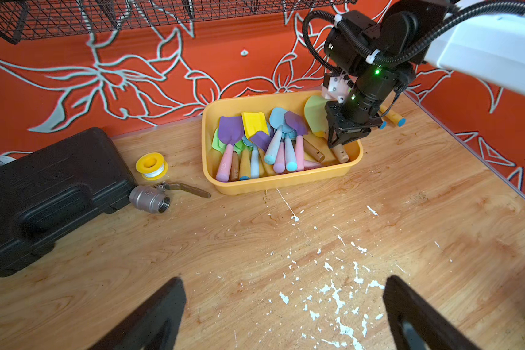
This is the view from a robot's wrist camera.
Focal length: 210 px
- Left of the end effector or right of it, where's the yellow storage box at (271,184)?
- left
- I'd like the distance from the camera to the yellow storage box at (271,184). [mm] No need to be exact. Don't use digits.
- four hundred thirty-three millimetres
